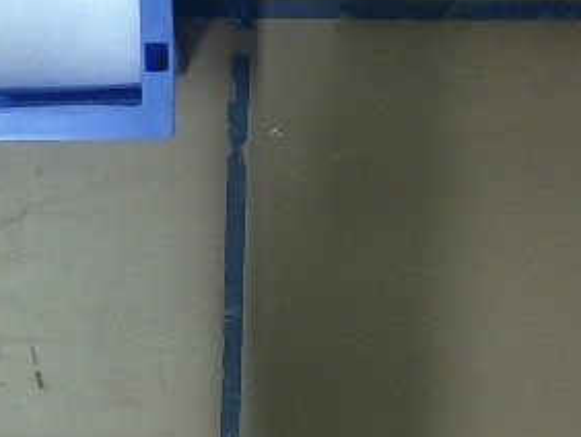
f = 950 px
Query: the depth at pixel x=441, y=207? Answer in meters. No need to be exact.
Result: 0.50
Query: Next, the distance between pixel x=532, y=149 and pixel x=472, y=345. Answer in meters. No need to be exact.
Result: 0.11
Query: how far away is pixel x=532, y=149 from the camera in this shot
Answer in meters. No need to be exact.
Result: 0.50
